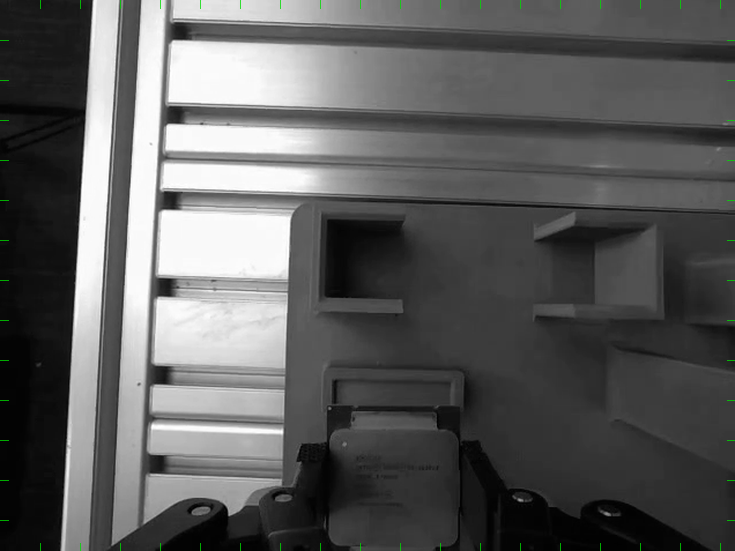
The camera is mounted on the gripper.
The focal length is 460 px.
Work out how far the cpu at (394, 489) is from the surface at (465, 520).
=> 23 millimetres.
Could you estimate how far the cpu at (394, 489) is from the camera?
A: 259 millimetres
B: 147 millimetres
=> B
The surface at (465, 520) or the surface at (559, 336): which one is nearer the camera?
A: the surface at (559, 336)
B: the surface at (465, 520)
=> B
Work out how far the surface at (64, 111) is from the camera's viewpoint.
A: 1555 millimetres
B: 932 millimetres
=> B
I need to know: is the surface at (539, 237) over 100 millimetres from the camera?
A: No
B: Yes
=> B
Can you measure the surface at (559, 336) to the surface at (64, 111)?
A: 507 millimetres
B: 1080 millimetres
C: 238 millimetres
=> B
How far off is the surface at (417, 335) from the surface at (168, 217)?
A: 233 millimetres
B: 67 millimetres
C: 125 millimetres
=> C
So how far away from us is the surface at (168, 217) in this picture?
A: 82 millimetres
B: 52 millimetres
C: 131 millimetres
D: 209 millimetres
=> D
